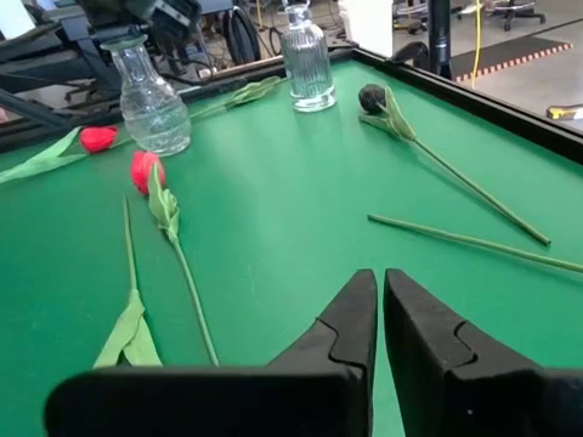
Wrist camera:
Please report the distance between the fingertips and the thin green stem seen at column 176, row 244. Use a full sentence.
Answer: The thin green stem seen at column 176, row 244 lies roughly 27.1 cm from the fingertips.
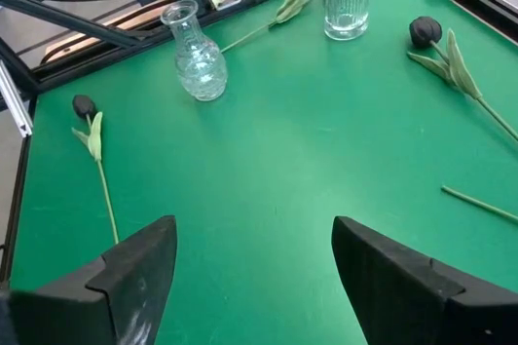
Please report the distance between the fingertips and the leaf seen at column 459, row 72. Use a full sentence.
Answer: The leaf seen at column 459, row 72 lies roughly 40.6 cm from the fingertips.
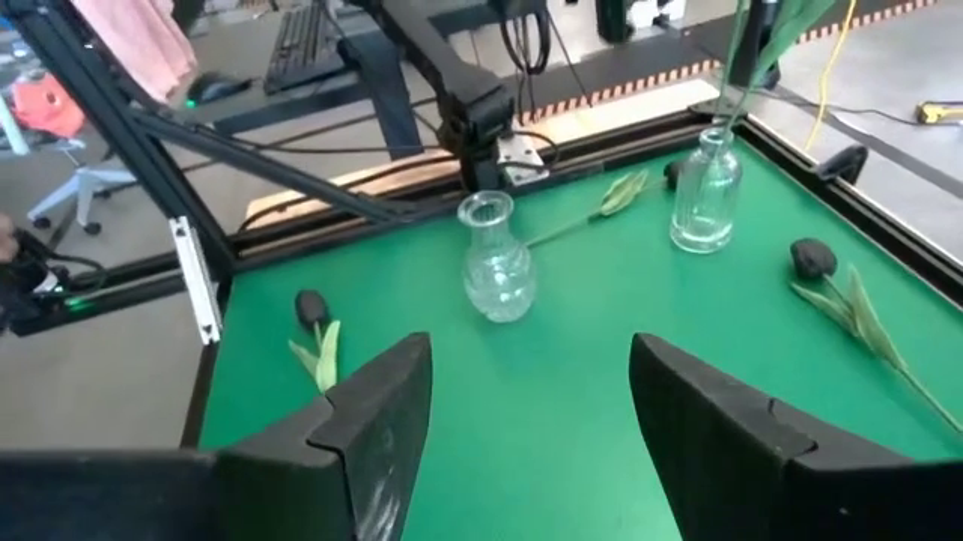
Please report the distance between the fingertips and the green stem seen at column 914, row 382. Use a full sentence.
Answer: The green stem seen at column 914, row 382 lies roughly 44.5 cm from the fingertips.
